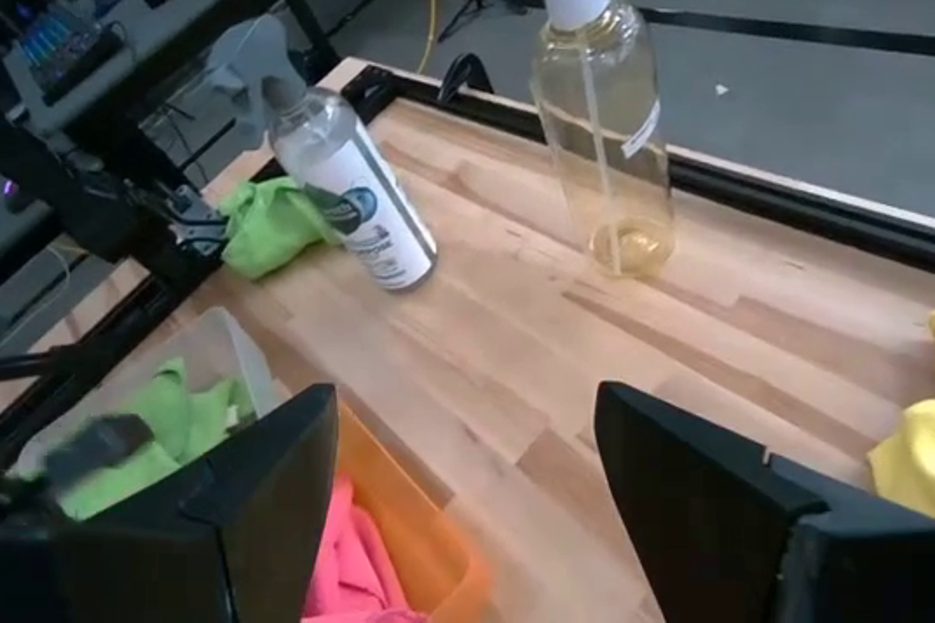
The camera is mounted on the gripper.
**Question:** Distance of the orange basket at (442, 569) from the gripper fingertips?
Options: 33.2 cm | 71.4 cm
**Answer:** 33.2 cm

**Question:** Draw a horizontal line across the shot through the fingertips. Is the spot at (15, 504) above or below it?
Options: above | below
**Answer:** below

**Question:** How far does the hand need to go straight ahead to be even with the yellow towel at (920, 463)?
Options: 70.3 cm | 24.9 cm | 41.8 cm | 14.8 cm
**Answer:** 14.8 cm

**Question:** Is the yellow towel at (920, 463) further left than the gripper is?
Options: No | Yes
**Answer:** No

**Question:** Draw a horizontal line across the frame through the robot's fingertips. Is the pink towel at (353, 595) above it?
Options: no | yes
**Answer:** no

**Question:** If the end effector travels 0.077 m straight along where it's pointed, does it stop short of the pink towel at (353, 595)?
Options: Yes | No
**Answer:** Yes

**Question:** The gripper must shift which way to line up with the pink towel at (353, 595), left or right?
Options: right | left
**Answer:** left

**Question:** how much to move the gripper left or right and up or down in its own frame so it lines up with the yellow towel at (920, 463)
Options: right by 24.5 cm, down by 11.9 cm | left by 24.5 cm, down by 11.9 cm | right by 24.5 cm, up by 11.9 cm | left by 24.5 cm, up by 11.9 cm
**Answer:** right by 24.5 cm, down by 11.9 cm

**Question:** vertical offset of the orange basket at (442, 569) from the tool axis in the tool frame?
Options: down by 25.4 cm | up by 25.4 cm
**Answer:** down by 25.4 cm

